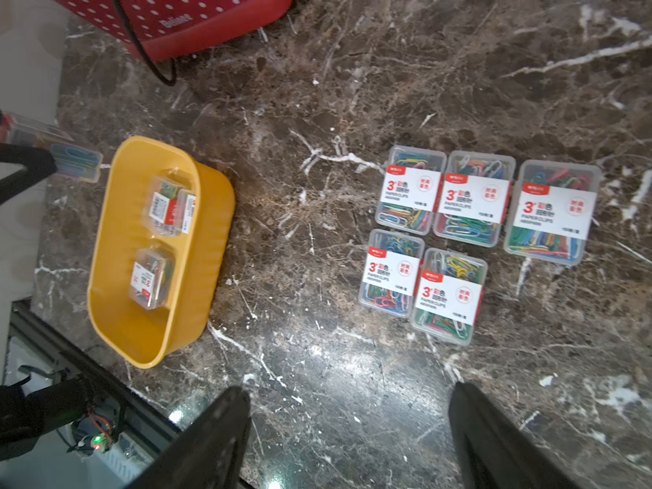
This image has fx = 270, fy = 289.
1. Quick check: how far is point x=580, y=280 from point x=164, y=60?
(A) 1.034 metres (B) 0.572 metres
B
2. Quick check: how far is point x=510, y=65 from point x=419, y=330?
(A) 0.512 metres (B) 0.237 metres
B
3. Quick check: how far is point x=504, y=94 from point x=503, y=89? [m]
0.004 metres
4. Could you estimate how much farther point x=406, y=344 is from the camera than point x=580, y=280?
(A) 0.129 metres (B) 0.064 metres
B
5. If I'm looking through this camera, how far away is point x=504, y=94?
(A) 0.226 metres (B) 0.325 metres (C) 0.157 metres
A
